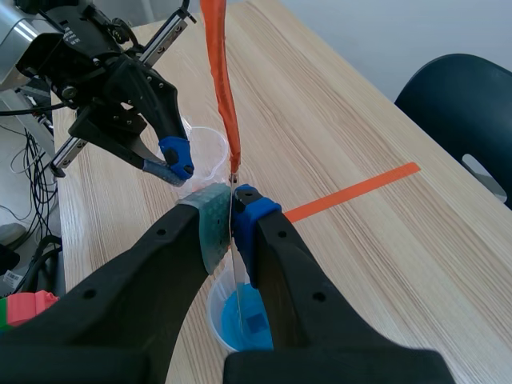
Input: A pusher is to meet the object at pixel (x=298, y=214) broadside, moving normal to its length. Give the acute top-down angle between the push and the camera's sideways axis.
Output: around 72 degrees
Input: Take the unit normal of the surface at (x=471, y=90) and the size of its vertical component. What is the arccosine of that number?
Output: around 54 degrees
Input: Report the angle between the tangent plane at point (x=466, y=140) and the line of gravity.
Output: around 5 degrees
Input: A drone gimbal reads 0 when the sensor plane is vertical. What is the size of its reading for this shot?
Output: around 55 degrees
